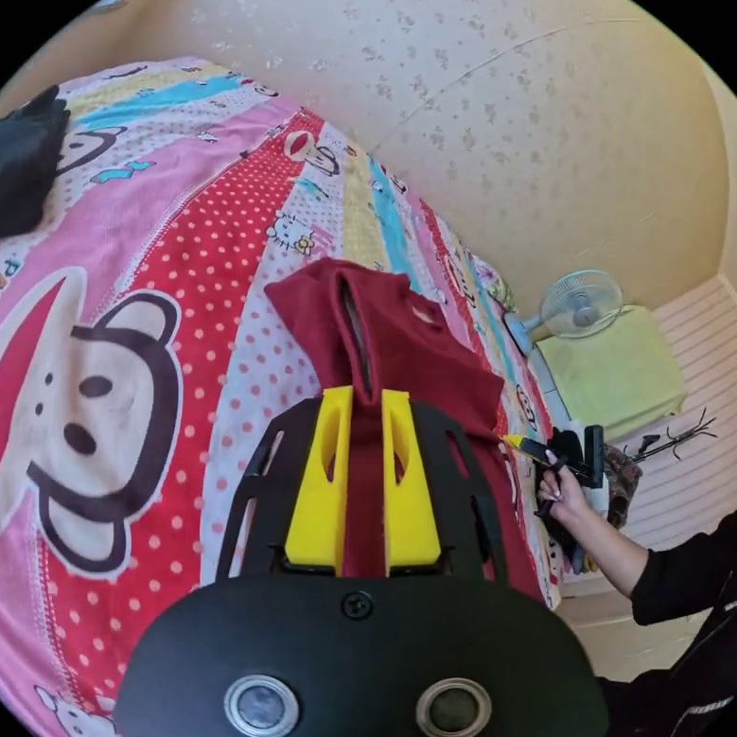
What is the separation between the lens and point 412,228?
0.922 m

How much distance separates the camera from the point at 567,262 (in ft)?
5.001

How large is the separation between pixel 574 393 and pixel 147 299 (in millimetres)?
2703

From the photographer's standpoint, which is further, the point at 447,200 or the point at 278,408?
the point at 447,200

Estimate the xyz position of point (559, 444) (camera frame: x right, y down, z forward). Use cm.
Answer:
(65.1, 24.0, 74.0)

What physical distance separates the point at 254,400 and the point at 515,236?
1768 millimetres

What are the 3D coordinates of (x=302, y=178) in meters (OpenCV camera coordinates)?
(-0.140, -0.412, 0.488)

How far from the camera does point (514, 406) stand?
813 millimetres

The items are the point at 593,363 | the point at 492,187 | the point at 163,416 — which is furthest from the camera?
the point at 593,363

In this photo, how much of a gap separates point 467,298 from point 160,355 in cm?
100.1

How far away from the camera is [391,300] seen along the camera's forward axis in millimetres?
435

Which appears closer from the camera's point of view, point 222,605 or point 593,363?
point 222,605

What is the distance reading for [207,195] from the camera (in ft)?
0.906

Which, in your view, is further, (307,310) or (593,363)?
(593,363)

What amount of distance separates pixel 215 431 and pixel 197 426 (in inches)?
0.58

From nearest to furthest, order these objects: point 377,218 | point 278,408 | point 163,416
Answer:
1. point 163,416
2. point 278,408
3. point 377,218

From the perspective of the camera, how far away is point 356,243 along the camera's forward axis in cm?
48.5

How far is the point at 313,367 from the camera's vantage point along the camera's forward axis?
0.913 feet

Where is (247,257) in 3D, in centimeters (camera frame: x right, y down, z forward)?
(-14.0, -13.2, 28.2)

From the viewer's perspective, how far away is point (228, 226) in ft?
0.921

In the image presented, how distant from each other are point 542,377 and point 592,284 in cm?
137.1

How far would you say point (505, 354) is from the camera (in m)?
1.076

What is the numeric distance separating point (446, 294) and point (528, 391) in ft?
2.269
